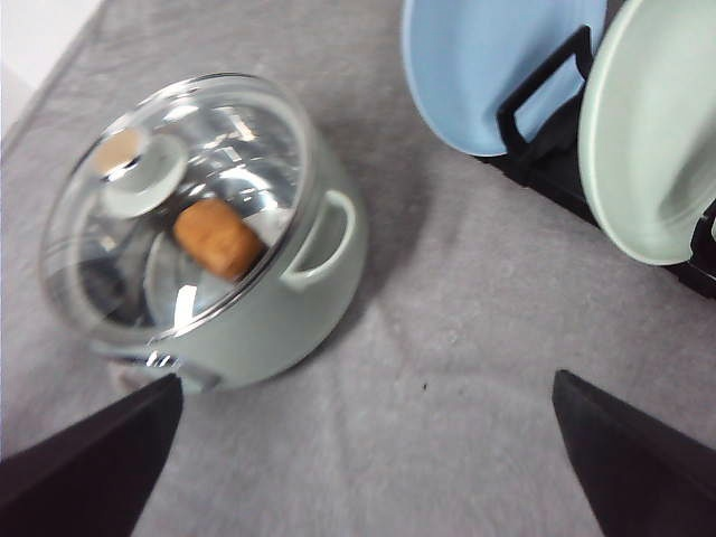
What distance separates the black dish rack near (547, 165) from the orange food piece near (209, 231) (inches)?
11.4
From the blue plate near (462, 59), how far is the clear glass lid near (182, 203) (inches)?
10.9
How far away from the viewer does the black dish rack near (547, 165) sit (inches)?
17.1
